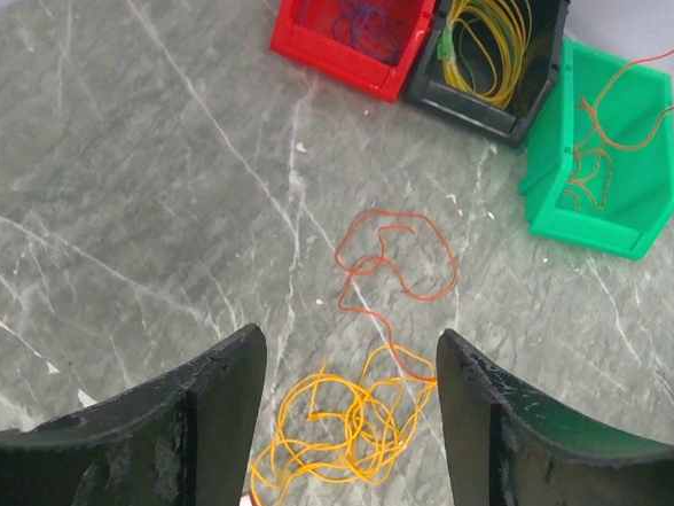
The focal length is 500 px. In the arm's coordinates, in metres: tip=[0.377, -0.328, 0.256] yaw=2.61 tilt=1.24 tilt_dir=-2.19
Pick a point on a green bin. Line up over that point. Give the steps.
Green bin: at (616, 228)
Going straight down, the gripper lands at: (281, 406)
Error right in the picture ≈ 0.288 m
Error up in the picture ≈ 0.163 m
Picture right, in the arm's axes = (cos(yaw), sin(yaw)) = (cos(2.61), sin(2.61)) = (-0.862, 0.507)
Picture up, in the arm's axes = (-sin(yaw), cos(yaw)) = (-0.507, -0.862)
Move = error right × picture right + error up × picture up = 0.288 × (-0.862, 0.507) + 0.163 × (-0.507, -0.862) = (-0.331, 0.006) m
New position = tip + move = (0.377, -0.328) + (-0.331, 0.006) = (0.046, -0.322) m
Distance to move = √((-0.331)² + 0.006²) = 0.331 m
Lined up before the move (within 0.02 m)? 0.331 ≥ 0.02, so no
